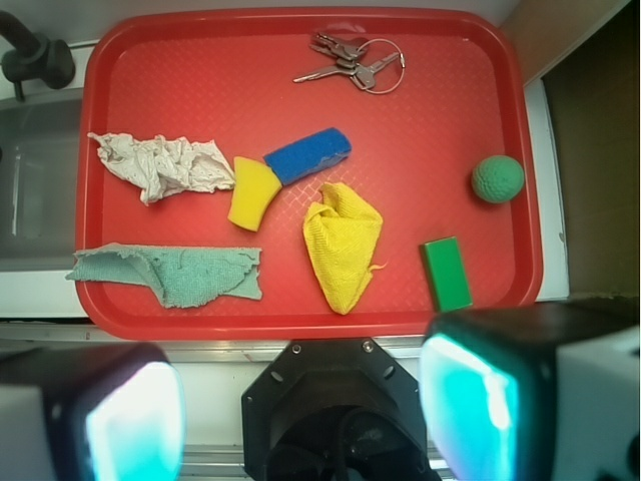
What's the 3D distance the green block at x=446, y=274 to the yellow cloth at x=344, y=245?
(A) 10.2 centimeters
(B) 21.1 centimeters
(A)
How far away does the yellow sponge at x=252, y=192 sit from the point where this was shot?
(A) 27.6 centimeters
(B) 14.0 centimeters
(A)
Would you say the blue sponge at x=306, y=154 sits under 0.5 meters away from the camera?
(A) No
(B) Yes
(B)
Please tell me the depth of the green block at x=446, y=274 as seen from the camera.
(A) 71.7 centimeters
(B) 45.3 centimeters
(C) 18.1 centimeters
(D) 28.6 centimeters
(D)
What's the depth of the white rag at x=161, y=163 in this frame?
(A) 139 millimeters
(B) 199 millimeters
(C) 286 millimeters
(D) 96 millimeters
(C)
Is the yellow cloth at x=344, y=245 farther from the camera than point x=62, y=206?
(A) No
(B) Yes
(A)
